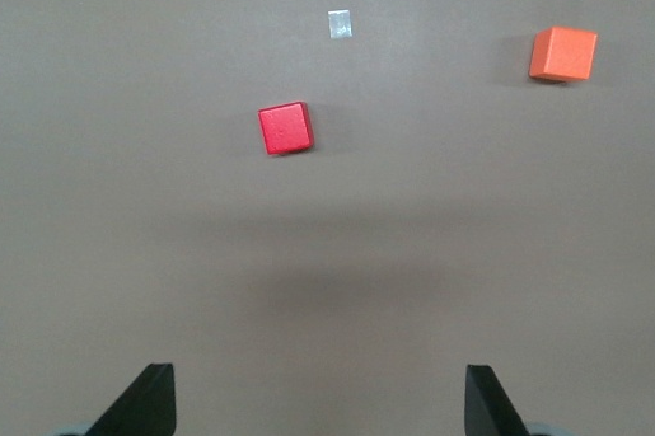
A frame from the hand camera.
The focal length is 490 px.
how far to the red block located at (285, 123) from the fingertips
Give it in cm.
38.9 centimeters
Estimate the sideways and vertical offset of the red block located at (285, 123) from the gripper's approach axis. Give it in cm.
left: 6.2 centimeters, then up: 10.0 centimeters
